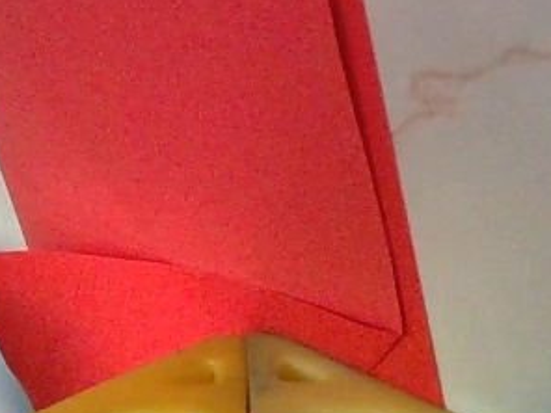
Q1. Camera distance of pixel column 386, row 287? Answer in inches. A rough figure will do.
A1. About 3 in.

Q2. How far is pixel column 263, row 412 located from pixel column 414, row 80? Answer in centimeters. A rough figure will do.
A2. About 4 cm.

